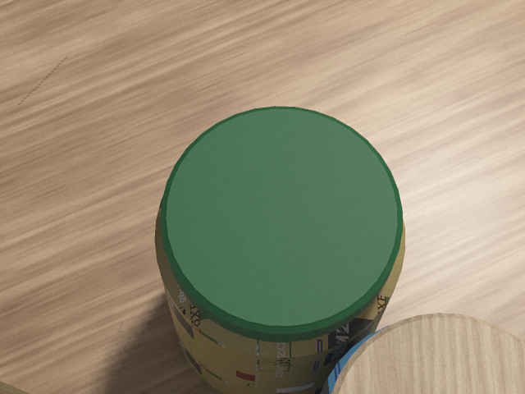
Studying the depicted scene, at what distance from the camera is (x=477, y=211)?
452 mm

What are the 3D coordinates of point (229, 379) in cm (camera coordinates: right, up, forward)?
(-1.2, -6.7, 38.2)

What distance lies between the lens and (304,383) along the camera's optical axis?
0.38m

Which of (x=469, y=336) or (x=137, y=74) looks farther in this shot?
(x=137, y=74)

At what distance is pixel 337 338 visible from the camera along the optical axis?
33.1cm

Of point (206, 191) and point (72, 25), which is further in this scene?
point (72, 25)

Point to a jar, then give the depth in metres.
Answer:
(277,249), 0.322 metres

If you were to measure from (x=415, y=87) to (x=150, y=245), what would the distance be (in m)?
0.14

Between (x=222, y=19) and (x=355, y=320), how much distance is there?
0.664ft

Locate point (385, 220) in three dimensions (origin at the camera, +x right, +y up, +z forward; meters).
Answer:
(0.039, -0.007, 0.326)

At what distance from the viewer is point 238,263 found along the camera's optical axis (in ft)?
1.05

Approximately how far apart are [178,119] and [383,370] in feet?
0.62

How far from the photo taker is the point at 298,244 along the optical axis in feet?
1.06

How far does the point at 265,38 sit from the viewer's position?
1.581 feet

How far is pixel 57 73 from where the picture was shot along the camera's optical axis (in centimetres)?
47.4

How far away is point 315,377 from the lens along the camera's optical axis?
0.37 meters

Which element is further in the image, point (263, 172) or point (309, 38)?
point (309, 38)

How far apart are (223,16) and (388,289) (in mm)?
197
